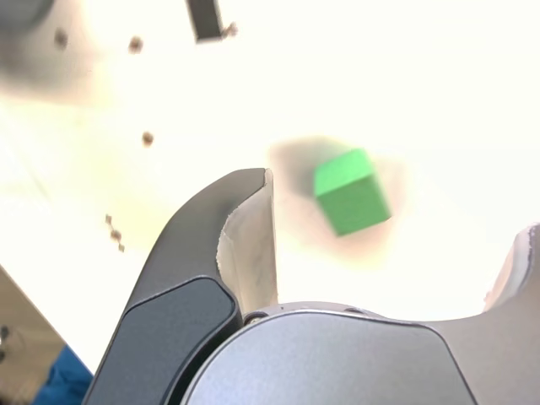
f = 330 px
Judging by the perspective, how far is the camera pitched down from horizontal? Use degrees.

54 deg.

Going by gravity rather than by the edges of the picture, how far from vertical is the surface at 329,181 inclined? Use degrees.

0 deg.

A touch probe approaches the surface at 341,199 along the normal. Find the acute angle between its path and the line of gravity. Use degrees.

1 deg.

